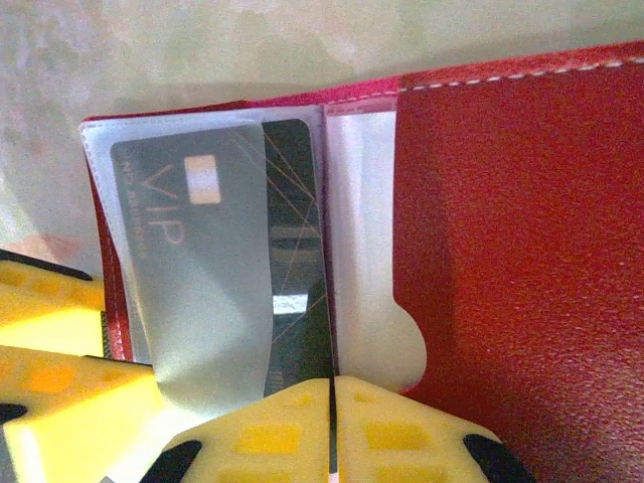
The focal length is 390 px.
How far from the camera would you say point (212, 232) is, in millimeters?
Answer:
96 mm, roughly.
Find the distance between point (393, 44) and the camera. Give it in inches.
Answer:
Estimated at 3.0 in.
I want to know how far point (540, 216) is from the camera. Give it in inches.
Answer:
About 2.6 in.
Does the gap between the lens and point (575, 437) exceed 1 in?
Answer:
yes
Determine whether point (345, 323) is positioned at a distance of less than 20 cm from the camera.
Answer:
yes
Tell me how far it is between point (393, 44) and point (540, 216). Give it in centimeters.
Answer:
Approximately 4.3 cm.
